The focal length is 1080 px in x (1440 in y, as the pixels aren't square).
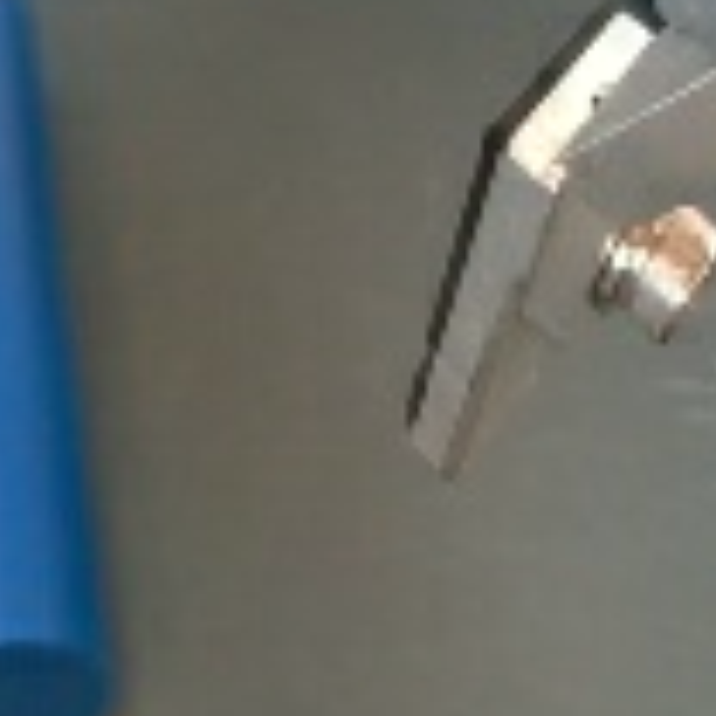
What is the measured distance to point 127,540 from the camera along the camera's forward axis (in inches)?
9.28

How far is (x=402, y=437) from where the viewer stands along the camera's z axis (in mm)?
262

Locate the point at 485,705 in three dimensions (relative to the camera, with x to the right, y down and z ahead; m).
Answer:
(0.025, 0.054, 0.233)

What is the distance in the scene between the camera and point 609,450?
0.27m

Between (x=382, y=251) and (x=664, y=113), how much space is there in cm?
18.5

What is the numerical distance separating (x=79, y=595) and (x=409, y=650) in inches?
3.02

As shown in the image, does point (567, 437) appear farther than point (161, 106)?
No

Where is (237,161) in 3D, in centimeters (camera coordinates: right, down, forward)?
(-3.3, -4.1, 29.8)

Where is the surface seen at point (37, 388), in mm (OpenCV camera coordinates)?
(-62, 5, 203)

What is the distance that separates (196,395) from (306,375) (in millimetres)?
27

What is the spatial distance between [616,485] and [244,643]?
9.3 centimetres

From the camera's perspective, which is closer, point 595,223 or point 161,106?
point 595,223

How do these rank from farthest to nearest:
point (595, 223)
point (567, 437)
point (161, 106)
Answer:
point (161, 106) > point (567, 437) > point (595, 223)

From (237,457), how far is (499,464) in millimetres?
61

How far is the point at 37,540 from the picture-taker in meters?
0.19

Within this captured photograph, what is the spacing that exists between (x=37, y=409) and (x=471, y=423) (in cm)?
9.8

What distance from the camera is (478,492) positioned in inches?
10.18

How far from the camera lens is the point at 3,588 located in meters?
0.18

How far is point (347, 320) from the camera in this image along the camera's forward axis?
0.28m

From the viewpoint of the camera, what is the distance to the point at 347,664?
0.23 metres

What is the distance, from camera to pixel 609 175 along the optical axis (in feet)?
0.36

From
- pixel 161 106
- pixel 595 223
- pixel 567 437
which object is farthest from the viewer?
pixel 161 106
